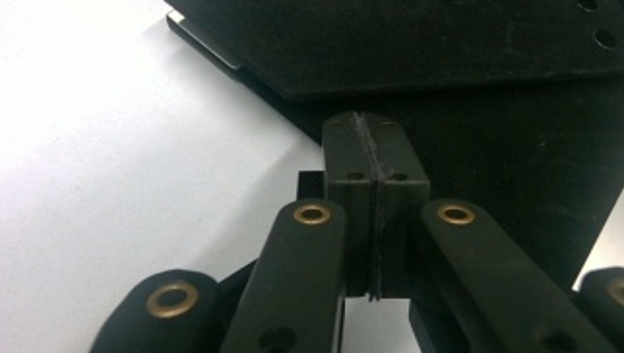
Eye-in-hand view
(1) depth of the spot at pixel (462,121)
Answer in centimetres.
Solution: 11 centimetres
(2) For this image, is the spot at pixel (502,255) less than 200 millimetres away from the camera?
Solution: yes
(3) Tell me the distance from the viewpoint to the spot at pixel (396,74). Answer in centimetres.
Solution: 11 centimetres
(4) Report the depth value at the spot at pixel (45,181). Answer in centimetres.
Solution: 10 centimetres
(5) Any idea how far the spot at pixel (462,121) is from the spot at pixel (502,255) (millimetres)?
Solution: 56 millimetres
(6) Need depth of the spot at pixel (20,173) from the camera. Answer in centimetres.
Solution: 10 centimetres
